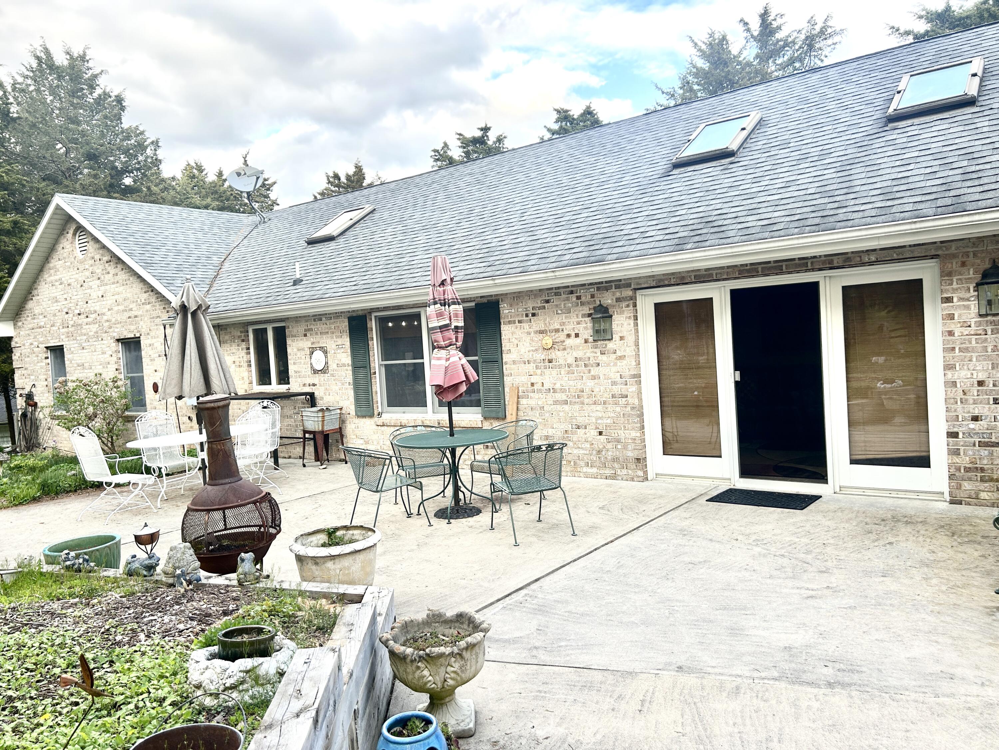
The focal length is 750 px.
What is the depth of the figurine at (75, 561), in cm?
448.8
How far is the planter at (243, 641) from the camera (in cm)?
281.9
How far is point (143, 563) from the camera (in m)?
4.986
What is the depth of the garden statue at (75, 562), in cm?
448.8
